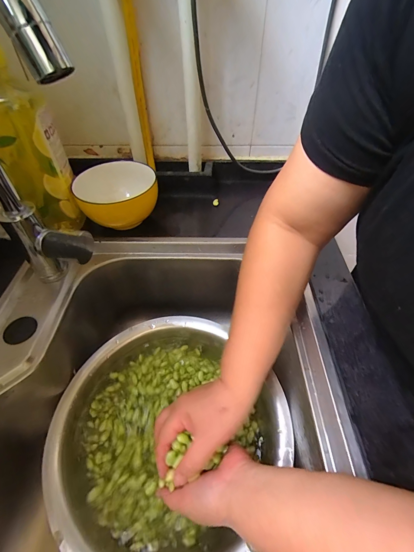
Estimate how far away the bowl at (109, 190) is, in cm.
45.5
